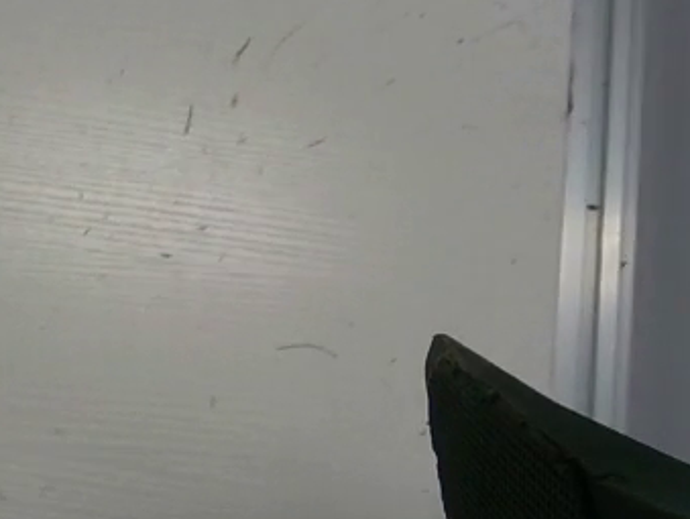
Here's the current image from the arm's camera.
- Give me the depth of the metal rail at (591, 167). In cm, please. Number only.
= 41.9
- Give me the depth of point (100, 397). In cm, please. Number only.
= 37.1
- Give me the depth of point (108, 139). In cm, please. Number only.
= 38.6
